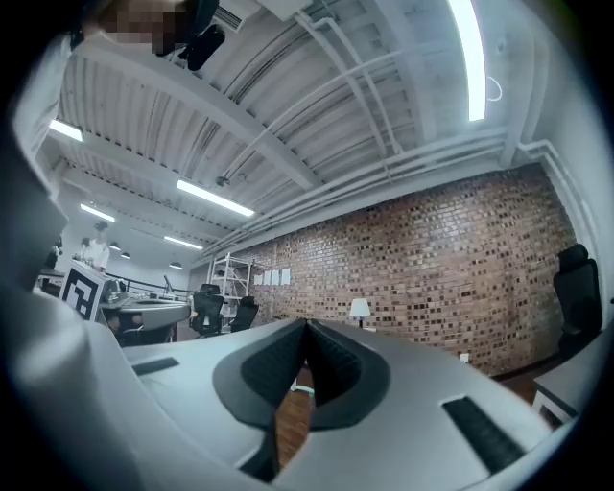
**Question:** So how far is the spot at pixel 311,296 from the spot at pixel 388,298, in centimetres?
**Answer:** about 104.4cm

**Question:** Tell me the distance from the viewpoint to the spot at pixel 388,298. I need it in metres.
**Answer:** about 1.400m

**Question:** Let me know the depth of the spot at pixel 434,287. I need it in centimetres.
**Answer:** about 113.7cm

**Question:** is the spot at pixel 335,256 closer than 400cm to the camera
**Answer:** yes

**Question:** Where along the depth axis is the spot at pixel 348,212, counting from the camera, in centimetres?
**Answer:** about 202.7cm

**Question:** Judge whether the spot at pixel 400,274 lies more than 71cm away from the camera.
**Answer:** yes

